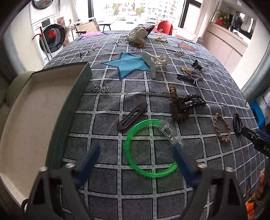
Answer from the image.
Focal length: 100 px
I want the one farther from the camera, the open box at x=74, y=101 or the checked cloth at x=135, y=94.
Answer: The checked cloth
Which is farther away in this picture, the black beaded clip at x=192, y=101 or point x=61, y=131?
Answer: The black beaded clip at x=192, y=101
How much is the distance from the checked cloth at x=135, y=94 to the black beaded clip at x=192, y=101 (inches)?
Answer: 4.0in
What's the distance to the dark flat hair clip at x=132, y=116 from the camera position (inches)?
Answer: 6.1in
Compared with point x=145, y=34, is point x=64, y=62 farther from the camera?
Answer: No
